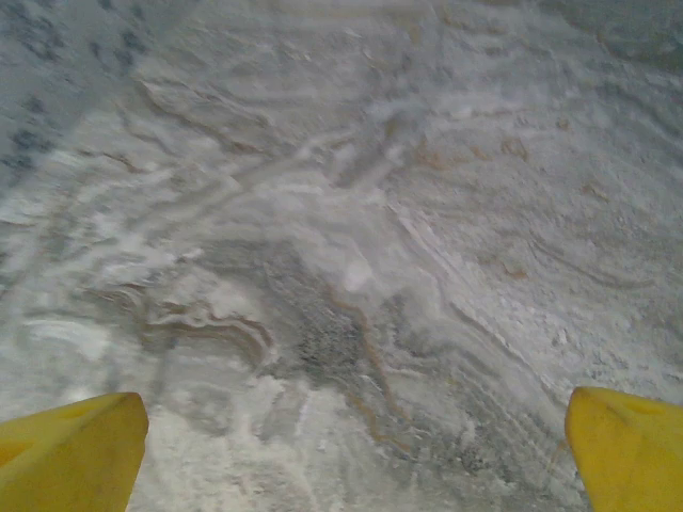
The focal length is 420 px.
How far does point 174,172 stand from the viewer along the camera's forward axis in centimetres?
21.4

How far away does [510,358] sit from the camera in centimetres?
15.5

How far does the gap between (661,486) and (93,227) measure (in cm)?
22.0

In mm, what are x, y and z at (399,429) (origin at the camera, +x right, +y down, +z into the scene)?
(18, 59, 144)

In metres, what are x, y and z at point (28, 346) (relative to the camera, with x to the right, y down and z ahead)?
(-0.127, 0.036, 0.165)

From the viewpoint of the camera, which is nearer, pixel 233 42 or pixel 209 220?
pixel 209 220

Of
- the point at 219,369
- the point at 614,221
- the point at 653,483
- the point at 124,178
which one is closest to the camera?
the point at 653,483

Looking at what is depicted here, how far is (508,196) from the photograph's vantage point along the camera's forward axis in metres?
0.197

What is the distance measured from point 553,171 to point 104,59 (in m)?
0.302

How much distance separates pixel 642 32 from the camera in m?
0.265

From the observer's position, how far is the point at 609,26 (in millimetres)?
271

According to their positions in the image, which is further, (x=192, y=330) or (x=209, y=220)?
(x=209, y=220)

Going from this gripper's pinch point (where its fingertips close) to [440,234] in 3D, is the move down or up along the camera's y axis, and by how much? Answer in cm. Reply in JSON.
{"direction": "up", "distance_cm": 4.5}

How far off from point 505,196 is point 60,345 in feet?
0.663

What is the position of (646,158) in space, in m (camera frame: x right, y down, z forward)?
(0.150, -0.049, 0.207)

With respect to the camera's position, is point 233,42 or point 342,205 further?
point 233,42

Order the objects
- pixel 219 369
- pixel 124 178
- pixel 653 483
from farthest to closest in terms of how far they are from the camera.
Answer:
pixel 124 178 > pixel 219 369 > pixel 653 483

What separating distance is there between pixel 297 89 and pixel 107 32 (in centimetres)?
16.1

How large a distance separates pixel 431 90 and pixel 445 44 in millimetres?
49

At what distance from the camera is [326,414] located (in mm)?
147

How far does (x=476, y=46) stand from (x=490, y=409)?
0.731 feet

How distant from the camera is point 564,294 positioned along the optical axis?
16.9 centimetres

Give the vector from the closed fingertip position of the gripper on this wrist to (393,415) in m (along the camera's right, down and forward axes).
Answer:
(0.015, 0.021, 0.053)

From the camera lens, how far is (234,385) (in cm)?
15.4

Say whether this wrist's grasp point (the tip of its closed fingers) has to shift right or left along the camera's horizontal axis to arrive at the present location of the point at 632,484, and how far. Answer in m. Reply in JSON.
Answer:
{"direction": "right", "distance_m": 0.049}

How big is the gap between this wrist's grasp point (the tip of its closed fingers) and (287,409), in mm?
63

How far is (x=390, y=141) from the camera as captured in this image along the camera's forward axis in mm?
220
